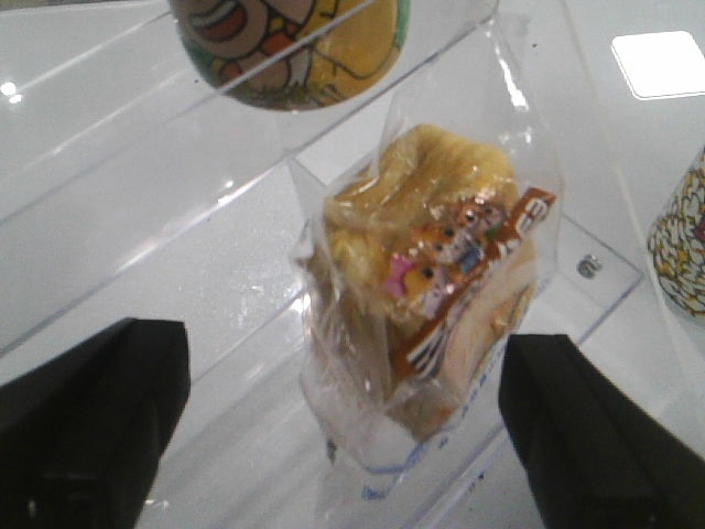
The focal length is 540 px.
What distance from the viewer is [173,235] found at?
361mm

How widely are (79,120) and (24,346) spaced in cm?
18.5

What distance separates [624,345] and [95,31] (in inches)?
19.01

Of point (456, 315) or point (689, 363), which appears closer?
point (456, 315)

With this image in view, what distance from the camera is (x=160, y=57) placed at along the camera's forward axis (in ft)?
1.504

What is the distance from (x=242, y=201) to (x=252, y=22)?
25.1 centimetres

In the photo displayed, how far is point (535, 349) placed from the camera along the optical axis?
10.2cm

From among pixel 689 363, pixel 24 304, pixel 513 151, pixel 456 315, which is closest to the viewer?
pixel 456 315

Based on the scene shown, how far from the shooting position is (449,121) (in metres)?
0.409

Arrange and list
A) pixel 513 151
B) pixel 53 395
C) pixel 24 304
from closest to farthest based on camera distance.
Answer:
1. pixel 53 395
2. pixel 24 304
3. pixel 513 151

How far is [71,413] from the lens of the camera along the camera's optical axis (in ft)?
0.259

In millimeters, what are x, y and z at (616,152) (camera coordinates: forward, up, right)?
(383, 62, 185)

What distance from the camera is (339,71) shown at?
147 millimetres

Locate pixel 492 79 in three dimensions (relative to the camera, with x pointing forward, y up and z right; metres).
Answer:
(0.430, 0.127, 0.110)

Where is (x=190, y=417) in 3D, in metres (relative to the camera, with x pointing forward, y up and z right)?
(0.298, -0.097, -0.090)

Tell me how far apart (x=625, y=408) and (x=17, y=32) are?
0.562 metres

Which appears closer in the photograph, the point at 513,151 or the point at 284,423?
the point at 284,423

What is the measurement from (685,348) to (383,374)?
0.803 ft

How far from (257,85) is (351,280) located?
0.194 feet

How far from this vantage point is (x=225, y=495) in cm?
27.7

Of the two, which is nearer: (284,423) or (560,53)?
(284,423)

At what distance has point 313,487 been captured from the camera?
0.912 ft

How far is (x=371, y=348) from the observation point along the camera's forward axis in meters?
0.142
